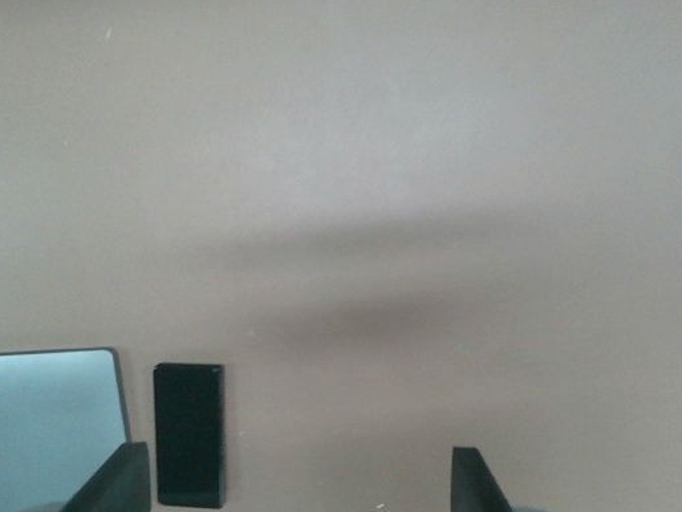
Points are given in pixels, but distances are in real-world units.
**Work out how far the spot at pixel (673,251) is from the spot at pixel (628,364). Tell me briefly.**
About 12.1 cm, straight-line.

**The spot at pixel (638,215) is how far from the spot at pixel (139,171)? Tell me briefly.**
The distance is about 48.8 cm.

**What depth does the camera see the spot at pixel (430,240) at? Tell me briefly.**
It's roughly 50.5 cm from the lens.

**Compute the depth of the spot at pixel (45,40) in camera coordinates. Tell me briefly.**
48.9 cm from the camera.

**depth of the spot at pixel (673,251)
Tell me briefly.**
I'd estimate 50.0 cm.

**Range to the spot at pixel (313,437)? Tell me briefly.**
It's roughly 53.6 cm from the lens.

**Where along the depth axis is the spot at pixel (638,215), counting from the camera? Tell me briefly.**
The depth is 49.6 cm.

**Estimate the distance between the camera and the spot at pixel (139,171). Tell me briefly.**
50.4 cm or so.

